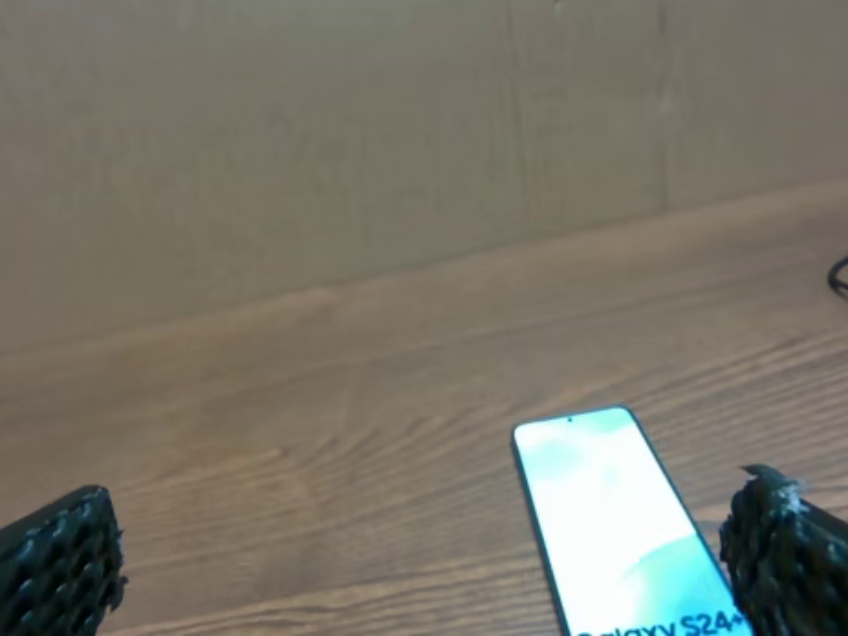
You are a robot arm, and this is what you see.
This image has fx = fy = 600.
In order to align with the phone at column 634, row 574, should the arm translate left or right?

right

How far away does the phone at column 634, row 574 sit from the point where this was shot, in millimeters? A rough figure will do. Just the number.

274

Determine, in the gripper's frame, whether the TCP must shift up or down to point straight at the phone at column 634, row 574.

down

